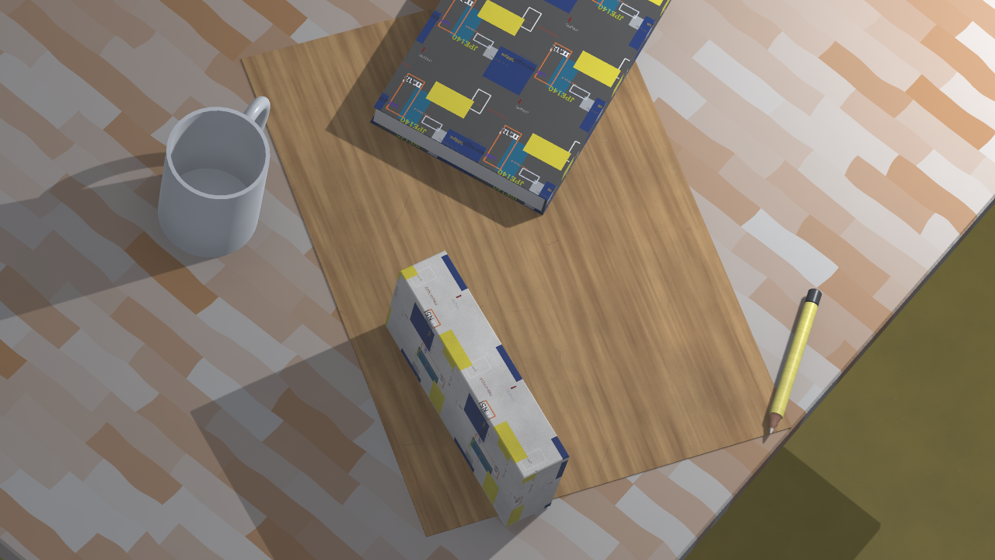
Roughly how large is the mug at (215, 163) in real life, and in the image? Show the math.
Actual span ≈ 11.4 cm
Opposite edges: (202, 257), (224, 107)
Apparent span = sqrt((224 - 202)^2 + (257 - 107)^2) = 152 px
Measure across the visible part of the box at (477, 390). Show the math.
Actual span ≈ 19.5 cm
Opposite edges: (405, 269), (546, 506)
Apparent span = sqrt((546 - 405)^2 + (506 - 269)^2) = 276 px
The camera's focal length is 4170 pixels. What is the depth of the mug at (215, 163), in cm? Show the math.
Distance = focal length * actual span / apparent span = 4170 * 11.4 / 152 = 312.8 cm
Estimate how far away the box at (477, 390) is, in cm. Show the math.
Distance = focal length * actual span / apparent span = 4170 * 19.5 / 276 = 294.6 cm
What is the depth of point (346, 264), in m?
3.009
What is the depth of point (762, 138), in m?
3.102
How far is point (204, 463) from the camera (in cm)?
292.8
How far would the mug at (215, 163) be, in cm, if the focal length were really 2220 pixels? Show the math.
Distance = focal length * actual span / apparent span = 2220 * 11.4 / 152 = 166.5 cm
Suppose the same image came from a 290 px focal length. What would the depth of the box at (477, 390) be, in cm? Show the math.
Distance = focal length * actual span / apparent span = 290 * 19.5 / 276 = 20.5 cm
